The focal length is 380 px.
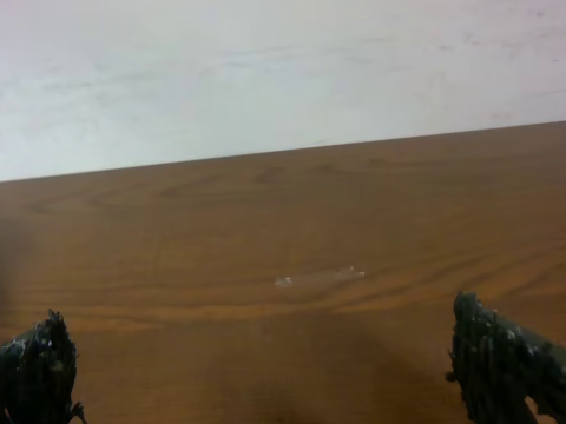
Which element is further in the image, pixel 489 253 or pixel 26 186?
pixel 26 186

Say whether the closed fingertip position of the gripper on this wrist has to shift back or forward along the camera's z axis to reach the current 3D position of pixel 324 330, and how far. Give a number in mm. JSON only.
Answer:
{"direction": "forward", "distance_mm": 211}

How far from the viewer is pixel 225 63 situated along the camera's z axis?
1.764ft

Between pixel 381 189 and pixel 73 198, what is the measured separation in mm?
426

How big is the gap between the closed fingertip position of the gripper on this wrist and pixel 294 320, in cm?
22.8

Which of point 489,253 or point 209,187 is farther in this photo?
point 209,187

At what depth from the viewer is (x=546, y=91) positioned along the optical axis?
0.605m

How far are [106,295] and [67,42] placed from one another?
371 millimetres

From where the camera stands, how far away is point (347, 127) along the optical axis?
604 millimetres

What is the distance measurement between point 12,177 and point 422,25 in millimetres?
672

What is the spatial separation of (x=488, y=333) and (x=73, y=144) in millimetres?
633

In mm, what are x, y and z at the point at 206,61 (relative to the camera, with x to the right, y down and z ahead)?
(-108, -213, 534)

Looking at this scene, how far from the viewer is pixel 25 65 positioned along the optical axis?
0.511 metres

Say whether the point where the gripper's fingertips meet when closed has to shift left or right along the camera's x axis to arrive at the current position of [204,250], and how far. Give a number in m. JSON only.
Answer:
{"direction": "left", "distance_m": 0.076}

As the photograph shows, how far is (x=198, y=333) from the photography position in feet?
1.011

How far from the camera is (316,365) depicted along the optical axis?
0.278 meters

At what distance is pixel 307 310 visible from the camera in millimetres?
323

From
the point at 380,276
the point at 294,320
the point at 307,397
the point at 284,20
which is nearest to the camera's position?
the point at 307,397

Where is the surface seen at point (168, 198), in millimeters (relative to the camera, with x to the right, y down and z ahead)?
(-156, -18, 508)

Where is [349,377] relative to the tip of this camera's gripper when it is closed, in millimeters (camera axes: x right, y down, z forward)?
(53, 80, 174)

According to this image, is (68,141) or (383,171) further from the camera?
(68,141)

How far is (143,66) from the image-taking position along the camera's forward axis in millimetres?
529

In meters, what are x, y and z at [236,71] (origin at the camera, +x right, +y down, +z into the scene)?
(-0.068, -0.203, 0.545)

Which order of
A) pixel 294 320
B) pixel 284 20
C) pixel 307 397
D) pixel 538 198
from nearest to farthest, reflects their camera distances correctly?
pixel 307 397 → pixel 294 320 → pixel 538 198 → pixel 284 20

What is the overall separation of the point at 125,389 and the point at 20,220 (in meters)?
0.345

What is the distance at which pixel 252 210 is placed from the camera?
1.535 ft

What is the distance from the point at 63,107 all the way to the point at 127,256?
0.297 m
